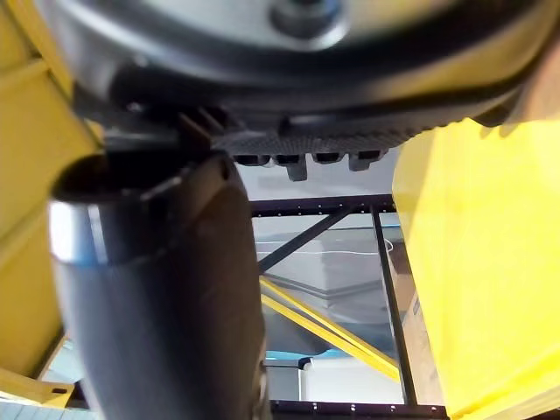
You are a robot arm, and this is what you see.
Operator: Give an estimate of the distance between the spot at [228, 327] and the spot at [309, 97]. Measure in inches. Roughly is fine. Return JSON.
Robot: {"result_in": 2}
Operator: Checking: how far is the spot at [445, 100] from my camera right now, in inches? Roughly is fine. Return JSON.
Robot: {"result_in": 2}
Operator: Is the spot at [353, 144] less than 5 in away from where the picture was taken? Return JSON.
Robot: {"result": true}
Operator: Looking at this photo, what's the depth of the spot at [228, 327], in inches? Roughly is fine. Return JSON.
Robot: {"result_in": 2}
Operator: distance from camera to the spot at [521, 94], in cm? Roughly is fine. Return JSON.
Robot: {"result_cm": 18}
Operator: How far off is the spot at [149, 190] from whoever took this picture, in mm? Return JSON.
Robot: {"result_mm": 38}
